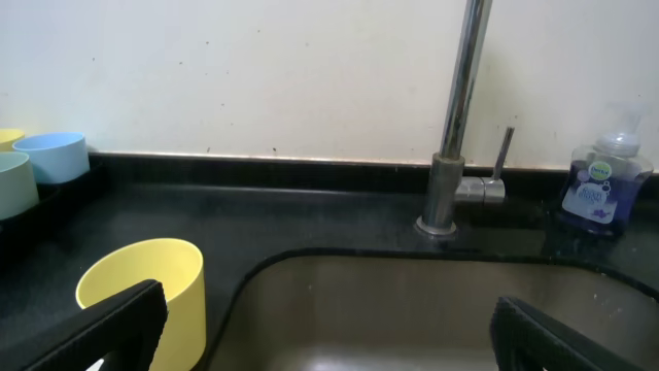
Q: The gripper should back off from the yellow cup at (163, 259); which way should it move sideways?
A: Right.
Q: Which horizontal direction does the faucet at (451, 189) take toward the yellow cup at (163, 259) in this image, right or left?
A: Left.
Q: In the image, should the faucet at (451, 189) move up or down to reach the yellow cup at (163, 259)?
A: Down.
Q: hey, quick one: if someone slid the yellow cup at (163, 259) over to the faucet at (451, 189), would it be getting closer to the camera or farther from it?
A: Farther.
